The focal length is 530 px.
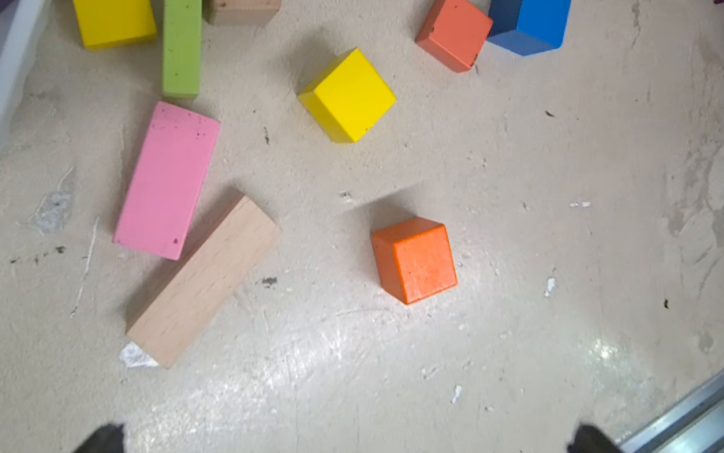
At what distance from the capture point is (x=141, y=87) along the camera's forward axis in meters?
0.23

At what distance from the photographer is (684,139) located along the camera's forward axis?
0.34 metres

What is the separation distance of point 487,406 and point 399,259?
0.11 metres

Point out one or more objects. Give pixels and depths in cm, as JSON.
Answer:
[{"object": "pink block", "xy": [164, 180], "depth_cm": 22.3}]

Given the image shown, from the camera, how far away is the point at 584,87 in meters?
0.31

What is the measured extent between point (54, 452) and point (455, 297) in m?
0.20

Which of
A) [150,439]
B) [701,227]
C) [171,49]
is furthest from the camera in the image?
[701,227]

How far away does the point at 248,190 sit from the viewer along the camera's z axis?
0.25m

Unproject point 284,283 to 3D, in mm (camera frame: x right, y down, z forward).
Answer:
(-39, 25, 263)

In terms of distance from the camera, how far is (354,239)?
10.72 inches

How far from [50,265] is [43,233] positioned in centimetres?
1.3

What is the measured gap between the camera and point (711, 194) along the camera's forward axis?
0.35 meters

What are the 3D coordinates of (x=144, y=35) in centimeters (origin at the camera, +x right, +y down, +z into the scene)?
(-9.2, -7.6, 21.3)

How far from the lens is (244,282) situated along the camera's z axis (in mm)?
256

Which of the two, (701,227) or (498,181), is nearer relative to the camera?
(498,181)

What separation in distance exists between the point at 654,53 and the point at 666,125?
0.142ft

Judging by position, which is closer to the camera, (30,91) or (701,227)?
(30,91)

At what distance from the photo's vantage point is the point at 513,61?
0.29m
